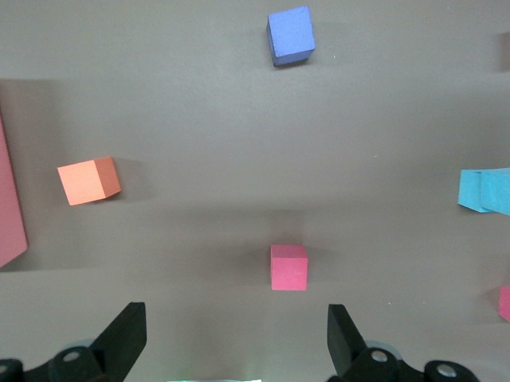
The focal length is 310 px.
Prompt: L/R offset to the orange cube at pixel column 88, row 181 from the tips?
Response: Left 25.4 centimetres.

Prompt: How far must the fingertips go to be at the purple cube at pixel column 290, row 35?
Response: Approx. 40.2 centimetres.

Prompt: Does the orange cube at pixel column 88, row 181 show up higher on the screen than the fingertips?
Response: Yes.

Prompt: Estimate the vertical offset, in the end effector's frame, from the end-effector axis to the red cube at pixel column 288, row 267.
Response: Down 8.7 centimetres.

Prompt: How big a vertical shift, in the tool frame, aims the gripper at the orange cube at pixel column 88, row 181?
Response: Up 5.5 centimetres.

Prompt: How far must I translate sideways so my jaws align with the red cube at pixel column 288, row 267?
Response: Right 6.0 centimetres.

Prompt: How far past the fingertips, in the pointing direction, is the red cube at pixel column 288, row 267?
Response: Approx. 33.7 centimetres.

